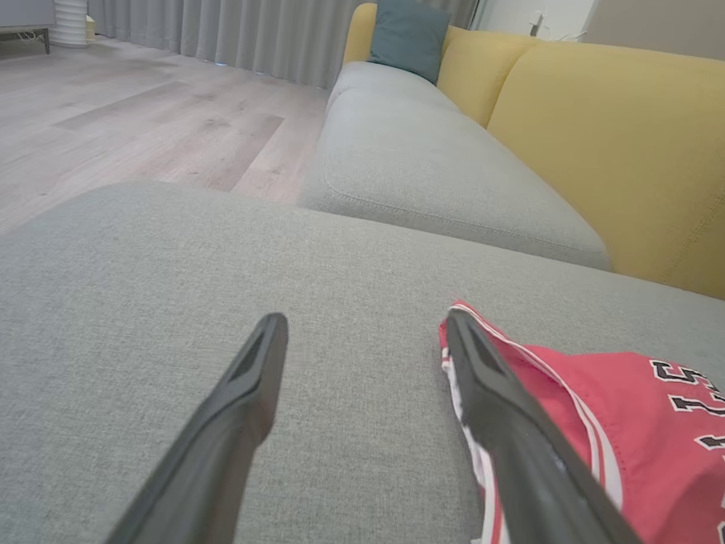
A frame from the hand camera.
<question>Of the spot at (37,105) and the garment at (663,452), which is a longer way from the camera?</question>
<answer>The spot at (37,105)</answer>
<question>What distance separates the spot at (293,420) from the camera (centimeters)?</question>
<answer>22.0 cm</answer>
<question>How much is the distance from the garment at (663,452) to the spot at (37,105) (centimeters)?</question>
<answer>220.8 cm</answer>
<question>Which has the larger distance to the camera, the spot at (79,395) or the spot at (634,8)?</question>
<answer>The spot at (634,8)</answer>
